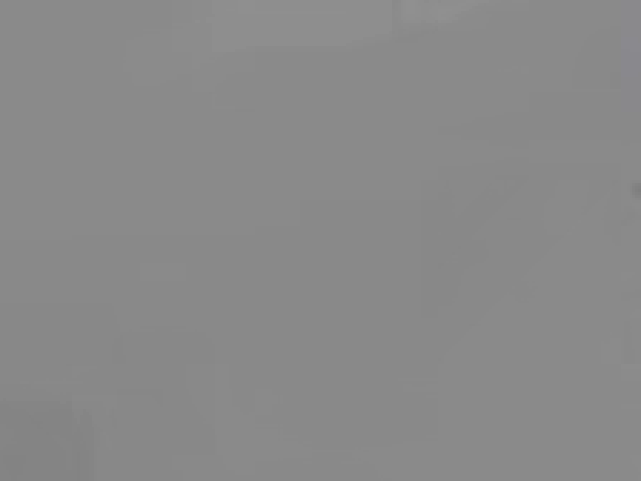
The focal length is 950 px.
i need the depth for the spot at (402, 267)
68.2 cm
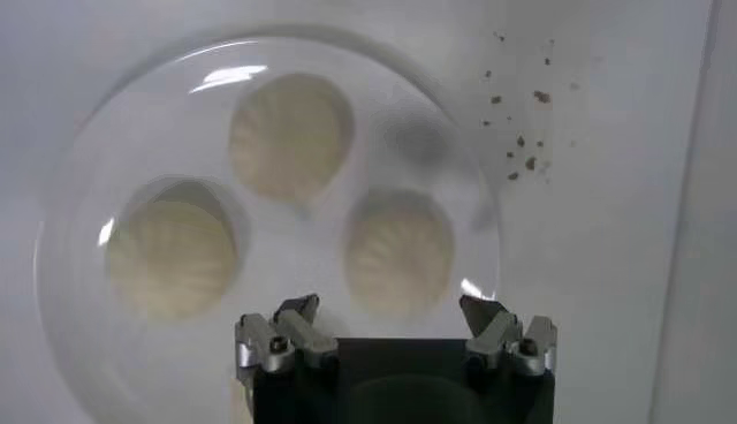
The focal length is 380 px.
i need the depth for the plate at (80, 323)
25.9 cm
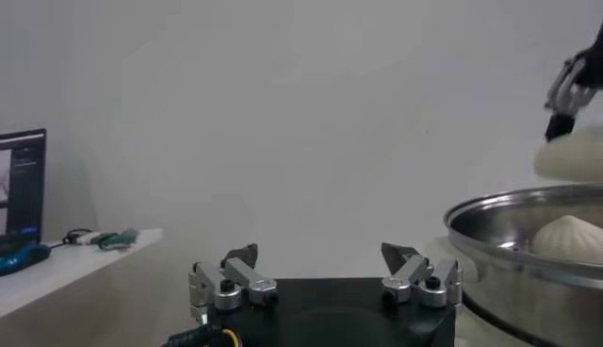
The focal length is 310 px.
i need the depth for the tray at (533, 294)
23.8 cm
